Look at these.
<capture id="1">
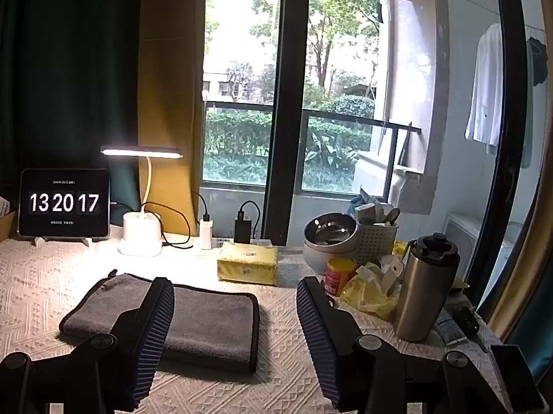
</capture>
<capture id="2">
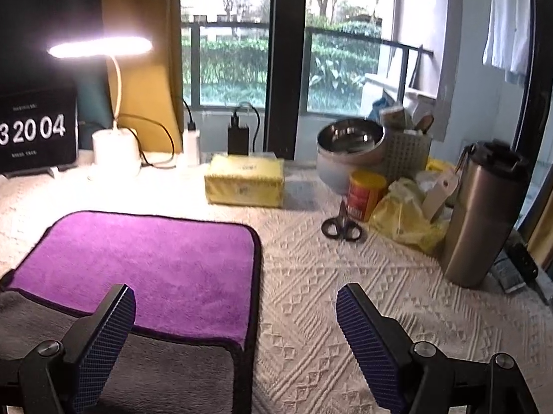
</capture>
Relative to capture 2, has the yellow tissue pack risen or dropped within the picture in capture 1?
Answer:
dropped
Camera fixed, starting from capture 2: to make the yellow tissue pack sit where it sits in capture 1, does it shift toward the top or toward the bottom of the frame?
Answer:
toward the bottom
